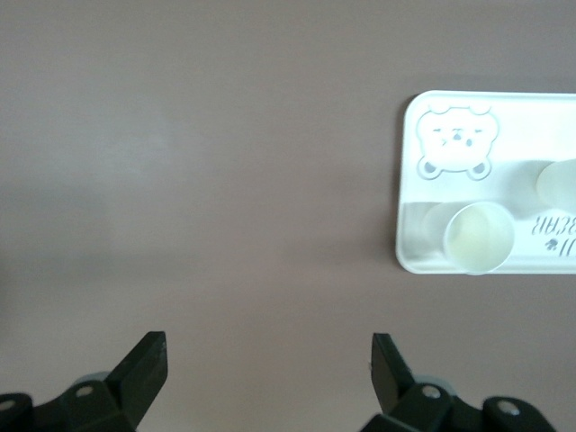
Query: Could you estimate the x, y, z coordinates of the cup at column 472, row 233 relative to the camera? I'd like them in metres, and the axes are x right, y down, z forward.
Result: (0.225, 0.017, 0.429)
